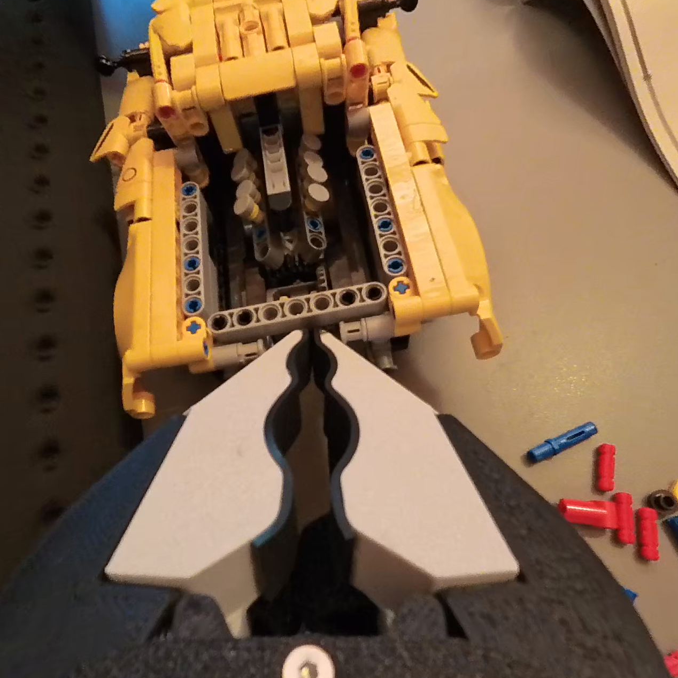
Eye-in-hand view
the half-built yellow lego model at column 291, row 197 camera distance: 16 centimeters
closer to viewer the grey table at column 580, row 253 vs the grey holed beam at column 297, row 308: the grey holed beam
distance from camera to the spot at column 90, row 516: 7 centimeters
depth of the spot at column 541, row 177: 20 centimeters
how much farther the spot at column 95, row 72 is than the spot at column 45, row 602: 20 centimeters
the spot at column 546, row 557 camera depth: 7 centimeters
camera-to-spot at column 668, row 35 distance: 21 centimeters
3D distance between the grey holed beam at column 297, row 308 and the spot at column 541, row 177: 14 centimeters
